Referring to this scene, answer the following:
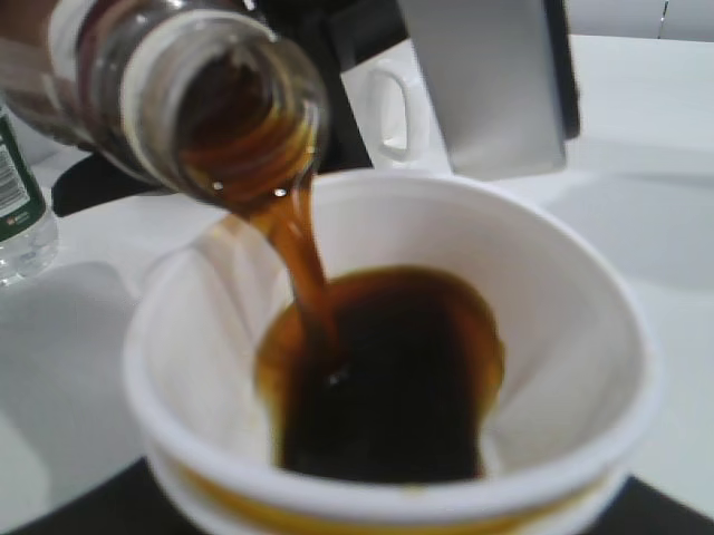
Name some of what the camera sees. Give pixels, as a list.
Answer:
- cup (558, 369)

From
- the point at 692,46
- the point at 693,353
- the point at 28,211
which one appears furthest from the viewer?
the point at 692,46

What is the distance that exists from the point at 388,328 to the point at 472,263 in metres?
0.023

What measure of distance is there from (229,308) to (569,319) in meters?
0.056

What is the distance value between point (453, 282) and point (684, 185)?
0.261 meters

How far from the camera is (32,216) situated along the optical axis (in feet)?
0.872

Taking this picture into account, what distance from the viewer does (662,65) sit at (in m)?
0.452

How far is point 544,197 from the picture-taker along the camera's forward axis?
1.005 ft

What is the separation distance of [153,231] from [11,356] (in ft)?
0.313

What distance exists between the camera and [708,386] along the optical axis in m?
0.199

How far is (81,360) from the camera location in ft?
0.749

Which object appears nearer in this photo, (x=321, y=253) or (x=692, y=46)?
(x=321, y=253)

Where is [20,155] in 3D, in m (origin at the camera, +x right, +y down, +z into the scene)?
(-0.156, -0.044, 0.258)

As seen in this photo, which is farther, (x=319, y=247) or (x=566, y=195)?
(x=566, y=195)

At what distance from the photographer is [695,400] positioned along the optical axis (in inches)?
7.66

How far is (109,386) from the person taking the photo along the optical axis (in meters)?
0.216

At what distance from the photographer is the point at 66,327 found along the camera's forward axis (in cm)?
24.6

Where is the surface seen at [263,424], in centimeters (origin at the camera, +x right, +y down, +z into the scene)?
(-1.7, 3.1, 9.9)
